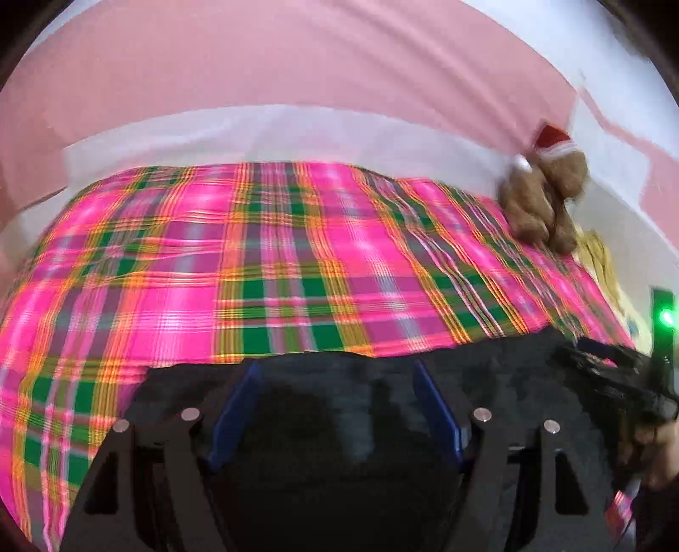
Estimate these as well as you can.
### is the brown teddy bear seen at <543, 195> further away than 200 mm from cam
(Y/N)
Y

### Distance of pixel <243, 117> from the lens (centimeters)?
Maybe 47 cm.

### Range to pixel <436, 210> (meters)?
Close to 0.56 m.

